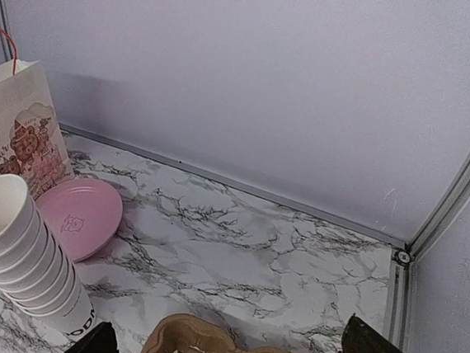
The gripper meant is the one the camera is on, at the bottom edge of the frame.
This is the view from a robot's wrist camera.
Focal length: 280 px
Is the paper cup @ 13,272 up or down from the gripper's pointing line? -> Down.
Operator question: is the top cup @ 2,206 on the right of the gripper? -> Nope.
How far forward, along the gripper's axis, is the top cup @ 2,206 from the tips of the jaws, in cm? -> 13.4 cm.
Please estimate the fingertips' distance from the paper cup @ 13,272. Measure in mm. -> 213 mm.
